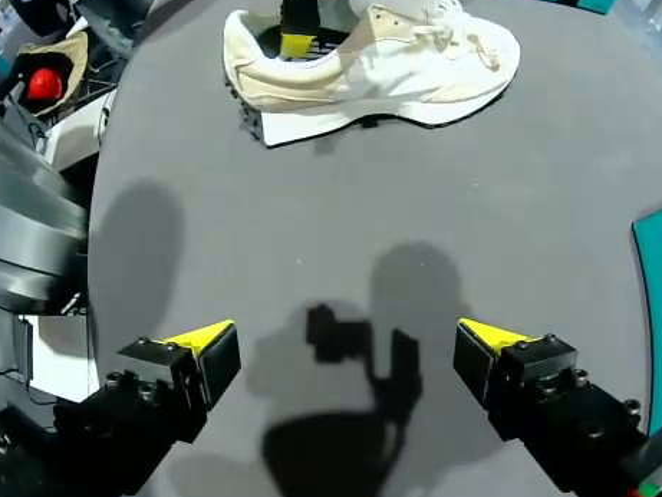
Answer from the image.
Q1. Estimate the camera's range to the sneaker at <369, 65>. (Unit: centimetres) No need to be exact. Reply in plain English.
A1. 19 cm or so.

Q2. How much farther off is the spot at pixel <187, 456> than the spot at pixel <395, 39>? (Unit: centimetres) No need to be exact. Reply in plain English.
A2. By about 4 cm.

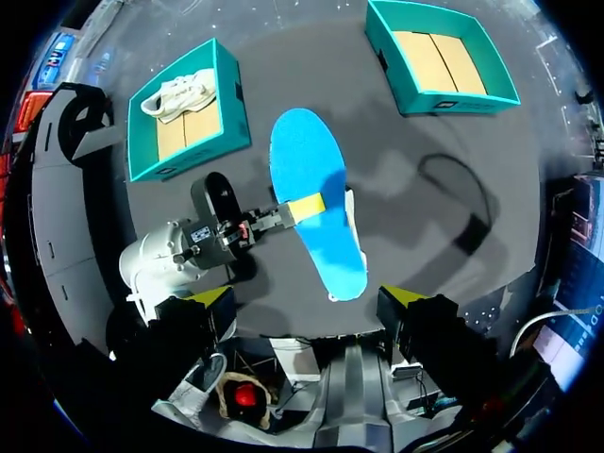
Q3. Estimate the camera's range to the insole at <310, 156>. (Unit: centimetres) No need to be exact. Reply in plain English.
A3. 23 cm or so.

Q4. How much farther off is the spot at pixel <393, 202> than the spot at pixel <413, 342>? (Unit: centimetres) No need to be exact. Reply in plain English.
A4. By about 40 cm.

